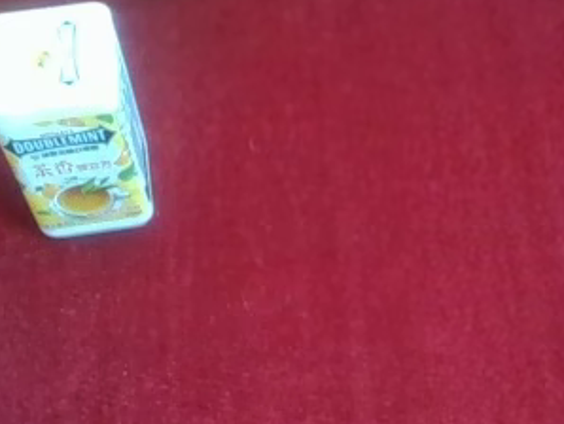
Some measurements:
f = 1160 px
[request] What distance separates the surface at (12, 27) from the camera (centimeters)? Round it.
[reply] 37cm
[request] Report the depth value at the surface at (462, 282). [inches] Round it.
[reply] 16in
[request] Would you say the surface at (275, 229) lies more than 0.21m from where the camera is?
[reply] yes
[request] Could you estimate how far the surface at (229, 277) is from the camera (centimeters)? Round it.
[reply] 41cm
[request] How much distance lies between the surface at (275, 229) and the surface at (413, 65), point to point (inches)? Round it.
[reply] 4in
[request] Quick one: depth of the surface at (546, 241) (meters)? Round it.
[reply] 0.41m
